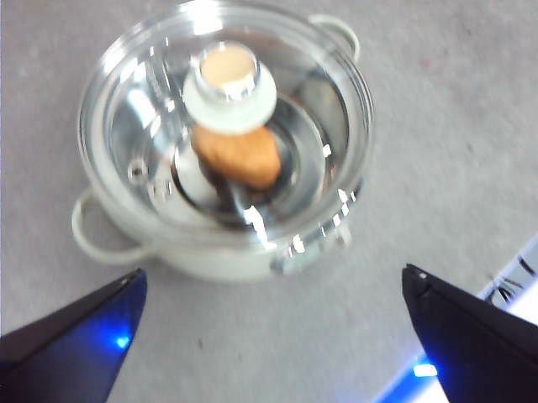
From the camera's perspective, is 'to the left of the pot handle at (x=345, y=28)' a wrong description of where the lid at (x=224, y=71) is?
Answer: no
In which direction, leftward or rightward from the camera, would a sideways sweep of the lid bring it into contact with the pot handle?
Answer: rightward
